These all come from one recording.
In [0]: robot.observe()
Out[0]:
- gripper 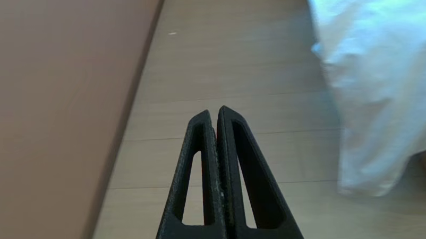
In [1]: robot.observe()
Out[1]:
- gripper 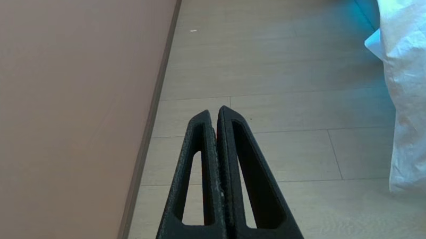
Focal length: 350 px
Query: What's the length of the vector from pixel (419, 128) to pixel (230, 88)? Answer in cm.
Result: 71.1
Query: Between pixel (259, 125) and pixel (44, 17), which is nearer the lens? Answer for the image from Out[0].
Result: pixel (44, 17)
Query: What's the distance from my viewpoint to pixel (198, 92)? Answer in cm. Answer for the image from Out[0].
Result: 124.8
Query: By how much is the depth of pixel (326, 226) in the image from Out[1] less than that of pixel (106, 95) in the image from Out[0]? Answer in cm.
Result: 14.9
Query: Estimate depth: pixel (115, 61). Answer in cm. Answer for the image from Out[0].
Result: 107.8
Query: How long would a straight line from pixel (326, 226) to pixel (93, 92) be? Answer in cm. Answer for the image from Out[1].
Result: 62.1
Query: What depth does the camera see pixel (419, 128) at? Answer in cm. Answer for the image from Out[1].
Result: 61.7
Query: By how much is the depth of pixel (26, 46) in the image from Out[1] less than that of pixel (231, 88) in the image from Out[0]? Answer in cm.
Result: 78.7
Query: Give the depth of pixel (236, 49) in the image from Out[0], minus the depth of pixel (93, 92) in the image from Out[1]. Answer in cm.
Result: 73.3
